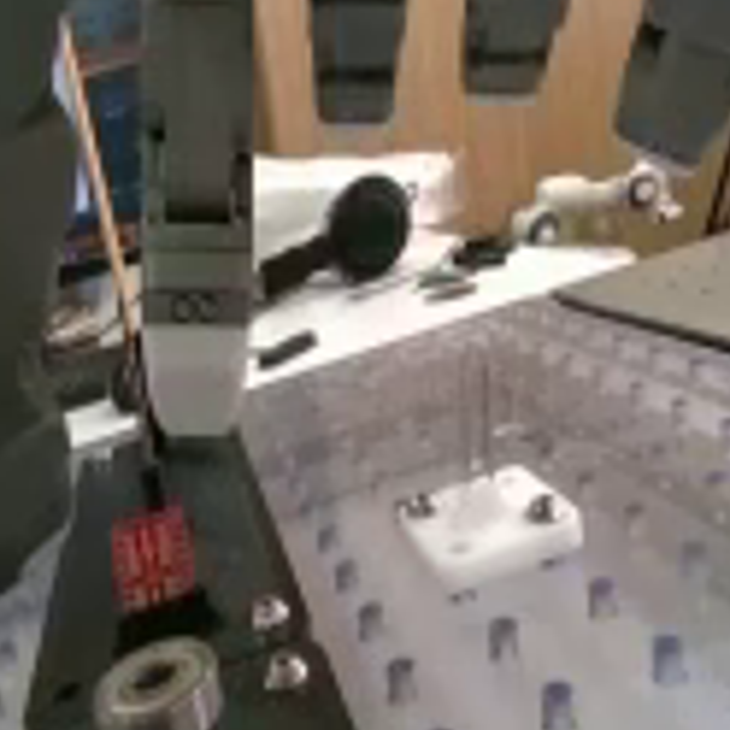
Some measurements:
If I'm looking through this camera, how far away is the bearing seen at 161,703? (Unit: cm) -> Roughly 13.8 centimeters.
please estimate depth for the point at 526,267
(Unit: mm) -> Roughly 876 millimeters.
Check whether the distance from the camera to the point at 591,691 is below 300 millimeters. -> Yes.
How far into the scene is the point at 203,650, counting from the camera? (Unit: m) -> Roughly 0.152 meters.
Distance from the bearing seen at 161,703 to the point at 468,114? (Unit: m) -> Roughly 2.621 meters.
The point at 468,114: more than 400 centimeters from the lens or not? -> No.
